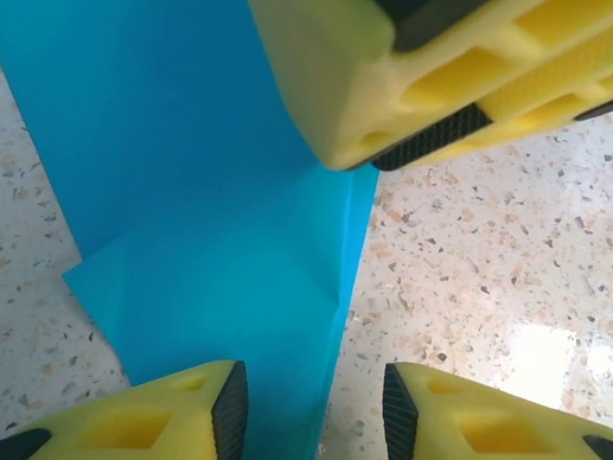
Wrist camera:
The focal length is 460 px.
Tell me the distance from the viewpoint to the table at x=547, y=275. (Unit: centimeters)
approximately 12.6 centimeters
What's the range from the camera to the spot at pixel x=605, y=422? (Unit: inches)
approximately 4.5 inches
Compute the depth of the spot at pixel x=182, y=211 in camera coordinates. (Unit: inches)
approximately 4.8 inches
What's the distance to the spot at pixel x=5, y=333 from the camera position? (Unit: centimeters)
approximately 11.0 centimeters
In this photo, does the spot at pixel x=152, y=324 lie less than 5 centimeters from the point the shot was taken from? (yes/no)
no
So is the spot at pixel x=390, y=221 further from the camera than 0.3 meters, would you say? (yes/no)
no
